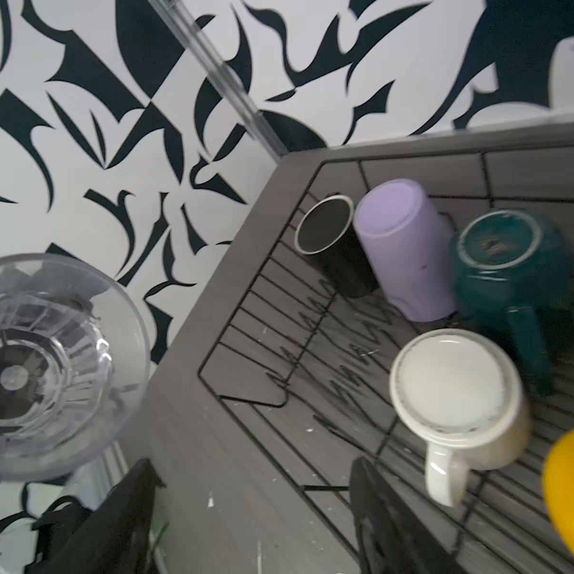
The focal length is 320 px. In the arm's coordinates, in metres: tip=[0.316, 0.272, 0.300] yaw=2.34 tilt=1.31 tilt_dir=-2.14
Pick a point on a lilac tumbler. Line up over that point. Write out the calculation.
Lilac tumbler: at (403, 232)
Going straight down, the gripper lands at: (482, 557)
Gap right in the image ≈ 0.059 m (measured in the arm's xy plane; from this camera angle, the point appears left of the landing spot)
Gap up in the image ≈ 0.186 m
Image right, in the arm's axes = (cos(yaw), sin(yaw)) = (cos(2.34), sin(2.34)) = (-0.696, 0.718)
Image up, in the arm's axes = (-sin(yaw), cos(yaw)) = (-0.718, -0.696)
Move = gap right * image right + gap up * image up = 0.059 * (-0.696, 0.718) + 0.186 * (-0.718, -0.696) = (-0.175, -0.087) m
Goal = tip + move = (0.316, 0.272) + (-0.175, -0.087) = (0.141, 0.185) m
Length of the move = sqrt((-0.175)^2 + (-0.087)^2) = 0.195 m
Lined up already (within 0.02 m)? 0.195 >= 0.02, so no
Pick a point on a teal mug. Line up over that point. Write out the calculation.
Teal mug: at (514, 288)
Going straight down, the gripper lands at: (482, 557)
Gap right in the image ≈ 0.103 m
Gap up in the image ≈ 0.119 m
Image right, in the arm's axes = (cos(yaw), sin(yaw)) = (cos(2.34), sin(2.34)) = (-0.696, 0.718)
Image up, in the arm's axes = (-sin(yaw), cos(yaw)) = (-0.718, -0.696)
Move = gap right * image right + gap up * image up = 0.103 * (-0.696, 0.718) + 0.119 * (-0.718, -0.696) = (-0.157, -0.009) m
Goal = tip + move = (0.316, 0.272) + (-0.157, -0.009) = (0.159, 0.263) m
Length of the move = sqrt((-0.157)^2 + (-0.009)^2) = 0.157 m
Lined up already (within 0.02 m)? 0.157 >= 0.02, so no
